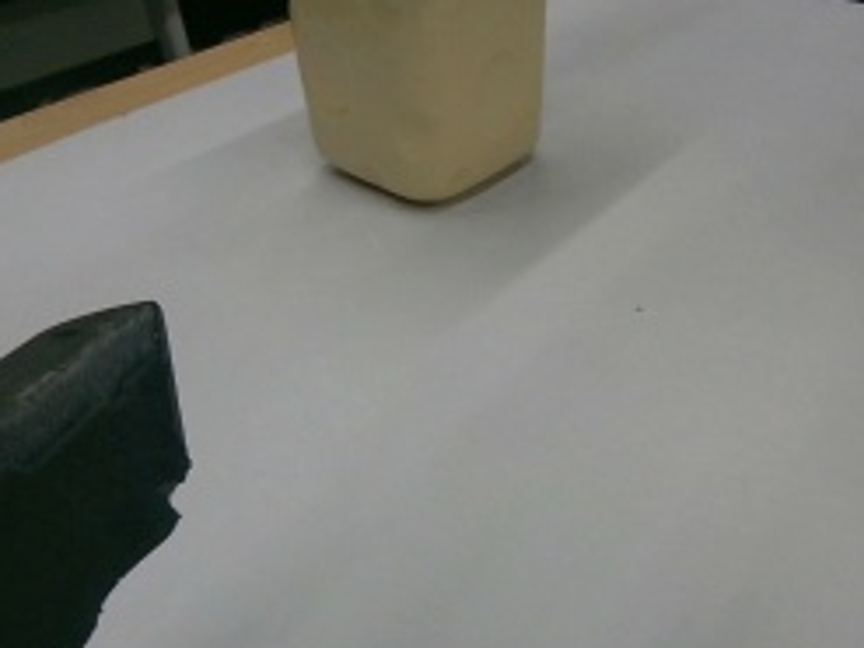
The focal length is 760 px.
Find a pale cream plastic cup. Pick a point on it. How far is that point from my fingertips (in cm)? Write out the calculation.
Where the fingertips would meet: at (537, 328), depth ≈ 10.8 cm
Pale cream plastic cup: at (421, 61), depth ≈ 27.1 cm
Ahead = object depth − fingertip depth = 27.1 − 10.8 = 16.3 cm
Right of the fingertips ≈ -3.4 cm
Down from the fingertips ≈ -10.2 cm
Straight-line distance = √(ahead² + right² + down²) = √(16.3² + (-3.4)² + (-10.2)²) = 19.5 cm
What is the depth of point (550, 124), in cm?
37.8
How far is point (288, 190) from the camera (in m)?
0.331
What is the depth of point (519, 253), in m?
0.293
